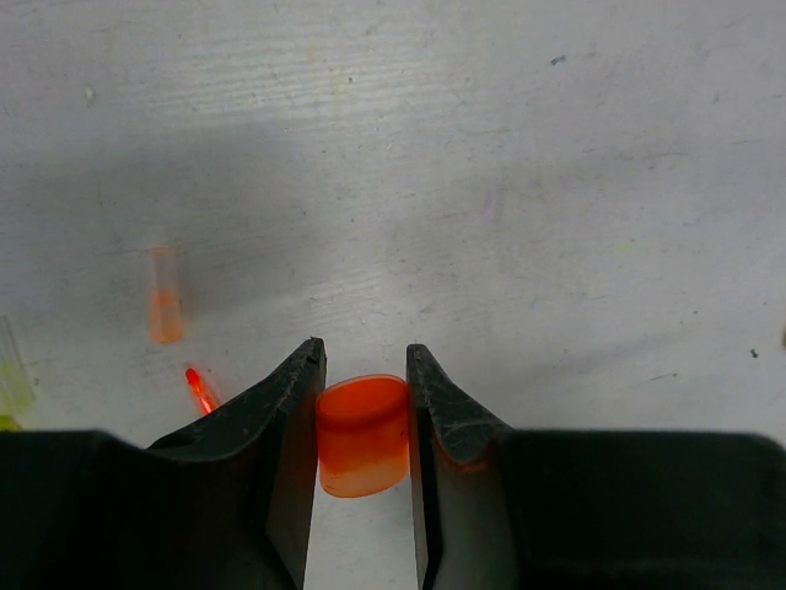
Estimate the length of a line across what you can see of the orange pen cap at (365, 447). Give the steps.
Physical size ~ 3.4 cm
Endpoints: (361, 376), (368, 494)
Size in the image = sqrt((368 - 361)**2 + (494 - 376)**2) = 118 px
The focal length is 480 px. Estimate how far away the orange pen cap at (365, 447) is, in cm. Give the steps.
Distance = focal length * physical size / size in the image = 480 * 3.4 / 118 = 13.8 cm
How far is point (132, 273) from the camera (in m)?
0.198
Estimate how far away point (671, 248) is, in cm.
26.6
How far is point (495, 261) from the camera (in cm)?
24.0
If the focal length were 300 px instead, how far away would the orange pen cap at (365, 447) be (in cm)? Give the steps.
Distance = focal length * physical size / size in the image = 300 * 3.4 / 118 = 8.6 cm
